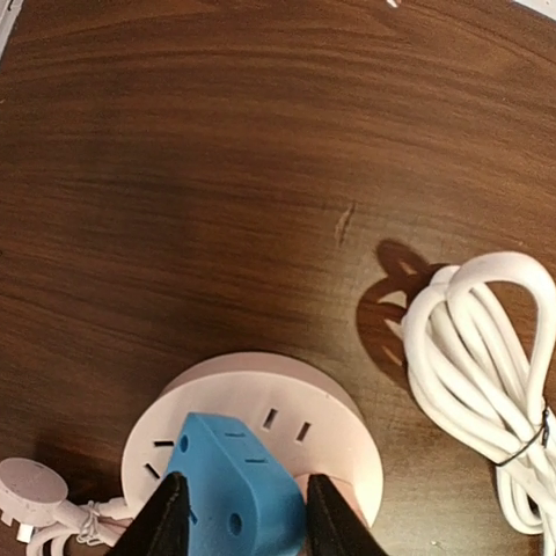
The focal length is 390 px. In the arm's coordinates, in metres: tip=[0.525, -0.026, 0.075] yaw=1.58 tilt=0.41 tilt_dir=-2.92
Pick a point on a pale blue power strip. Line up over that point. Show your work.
Pale blue power strip: pixel (247, 498)
Going straight down, the gripper lands at: (246, 491)
Offset right in the picture ≈ 0.001 m
Offset up in the picture ≈ 0.003 m
Picture right, in the arm's axes = (cos(yaw), sin(yaw)) = (cos(1.58), sin(1.58)) = (-0.009, 1.000)
Picture up, in the arm's axes = (-sin(yaw), cos(yaw)) = (-1.000, -0.009)
Move = offset right × picture right + offset up × picture up = 0.001 × (-0.009, 1.000) + 0.003 × (-1.000, -0.009) = (-0.003, 0.001) m
New position = tip + move = (0.525, -0.026) + (-0.003, 0.001) = (0.522, -0.025) m
Length of the move = √((-0.003)² + 0.001²) = 0.003 m
Lined up to begin with (within 0.02 m)? 0.003 < 0.02, so yes
